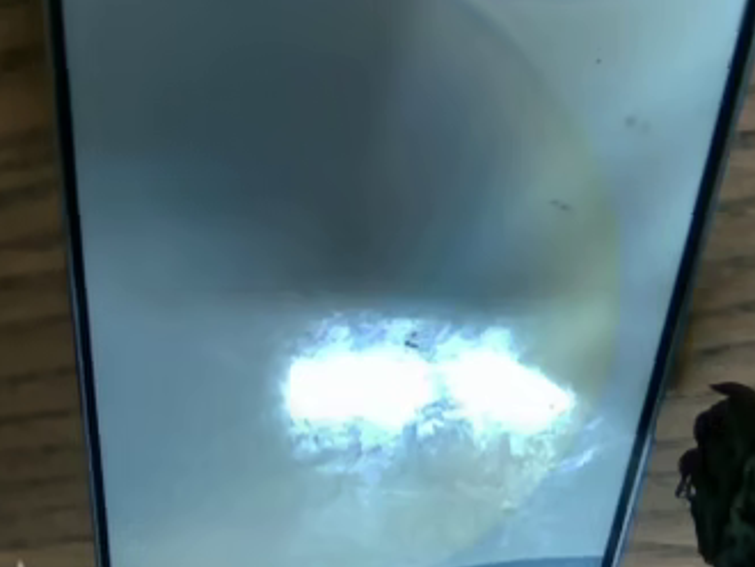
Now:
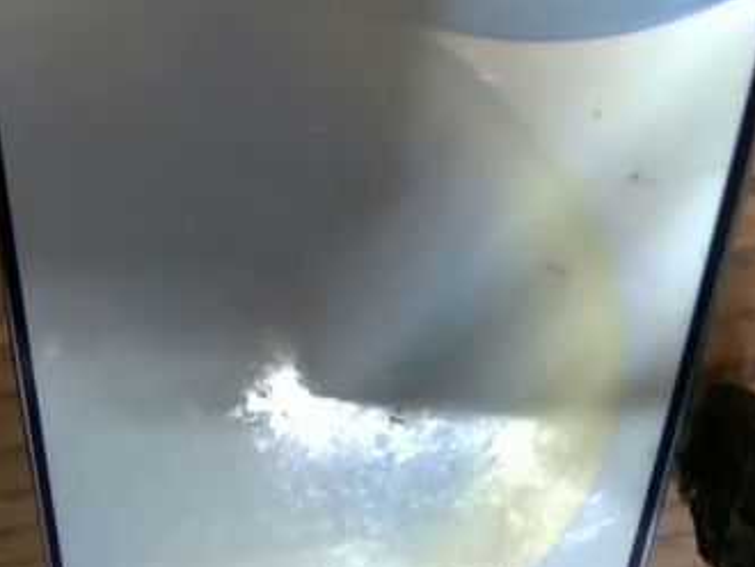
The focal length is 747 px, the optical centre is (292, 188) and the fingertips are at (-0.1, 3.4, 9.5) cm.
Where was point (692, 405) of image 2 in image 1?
[679, 350]
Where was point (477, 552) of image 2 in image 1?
[482, 474]
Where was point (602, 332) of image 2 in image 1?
[601, 266]
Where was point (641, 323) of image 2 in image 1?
[636, 257]
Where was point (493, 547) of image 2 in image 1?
[496, 470]
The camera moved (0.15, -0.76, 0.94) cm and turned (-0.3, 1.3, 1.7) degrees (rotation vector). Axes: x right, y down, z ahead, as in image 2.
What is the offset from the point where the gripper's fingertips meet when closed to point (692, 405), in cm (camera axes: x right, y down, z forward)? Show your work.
Match in image 1: (679, 350)
Lens distortion: small
Corrected for the turn = (679, 350) rotated by (0.3, -1.3, -1.7) degrees = (662, 333)
Shift in y = 333 - 405 = -72 px
Pixels from centre = 333 - 188 = 145 px
Depth = (focal length × move down - pixels from centre × move ahead) / shift = (747 × (-0.76) - 145 × 0.94) / (-72) = (-567.72 - 136.3) / (-72) = -704.02 / (-72) = 9.8 cm
Right of the camera = (x - centre x) × depth / focal length = (692 - 292) × 9.8 / 747 = 5.2 cm
Down from the camera = (y - centre y) × depth / focal length = (405 - 188) × 9.8 / 747 = 2.8 cm
Offset = (right, down, depth) - fingertips = (5.2, 2.8, 9.8) - (-0.1, 3.4, 9.5) = (5.3, -0.6, 0.3) cm
Between the fingers? no
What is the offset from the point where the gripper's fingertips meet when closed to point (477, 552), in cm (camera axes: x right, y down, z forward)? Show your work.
Match in image 1: (482, 474)
Lens distortion: small
Corrected for the turn = (482, 474) rotated by (0.3, -1.3, -1.7) degrees = (472, 462)
Shift in y = 462 - 552 = -90 px
Pixels from centre = 462 - 188 = 274 px
Depth = (focal length × move down - pixels from centre × move ahead) / shift = (747 × (-0.76) - 274 × 0.94) / (-90) = (-567.72 - 257.56) / (-90) = -825.28 / (-90) = 9.2 cm
Right of the camera = (x - centre x) × depth / focal length = (477 - 292) × 9.2 / 747 = 2.3 cm
Down from the camera = (y - centre y) × depth / focal length = (552 - 188) × 9.2 / 747 = 4.5 cm
Offset = (right, down, depth) - fingertips = (2.3, 4.5, 9.2) - (-0.1, 3.4, 9.5) = (2.4, 1.1, -0.3) cm
Between the fingers? maybe
